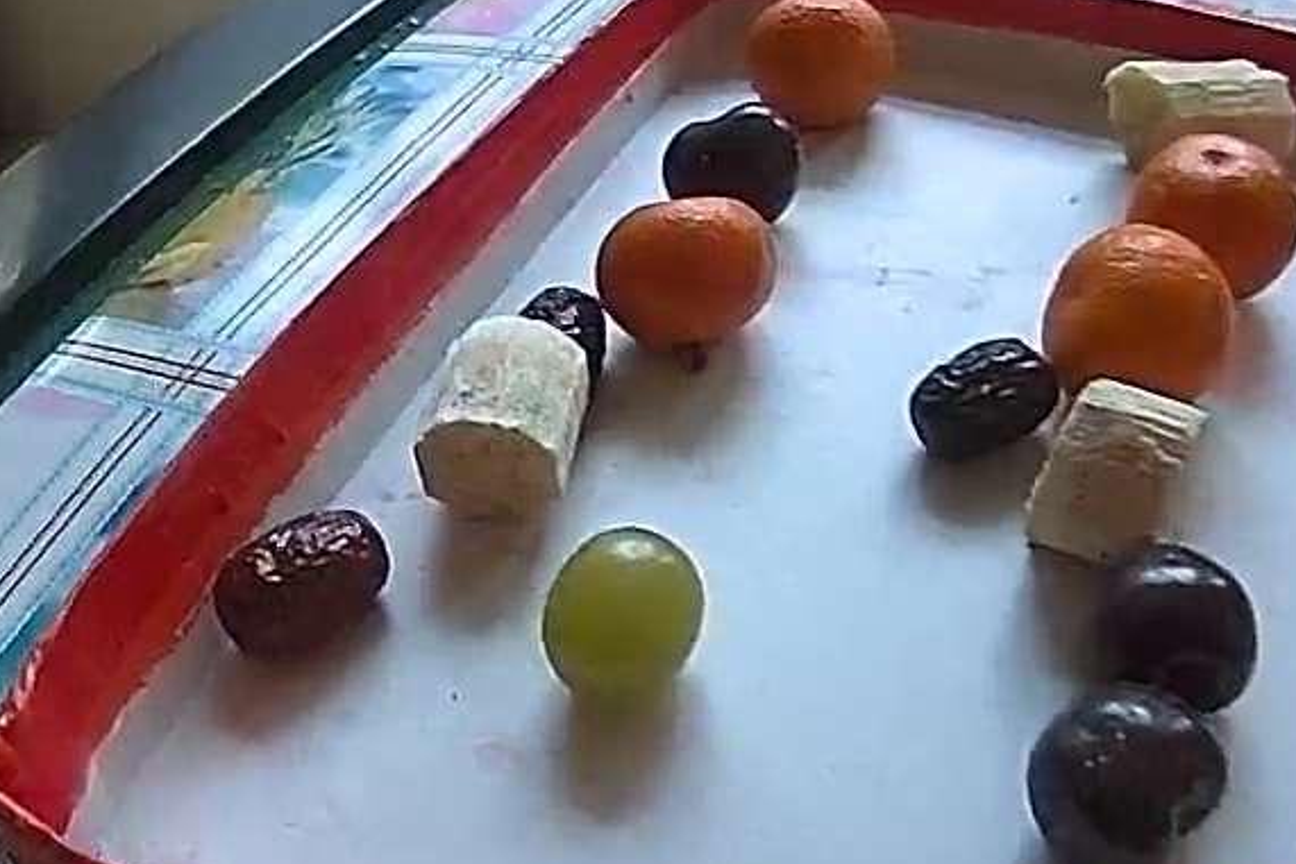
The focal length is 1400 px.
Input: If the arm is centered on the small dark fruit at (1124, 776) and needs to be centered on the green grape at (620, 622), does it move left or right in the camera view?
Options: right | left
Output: left
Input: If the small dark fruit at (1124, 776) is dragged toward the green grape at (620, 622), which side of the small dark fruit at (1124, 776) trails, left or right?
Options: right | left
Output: right
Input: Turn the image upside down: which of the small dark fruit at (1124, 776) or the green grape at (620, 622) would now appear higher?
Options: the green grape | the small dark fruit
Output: the small dark fruit
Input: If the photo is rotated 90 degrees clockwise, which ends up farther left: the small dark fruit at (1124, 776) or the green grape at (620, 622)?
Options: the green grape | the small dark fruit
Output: the small dark fruit
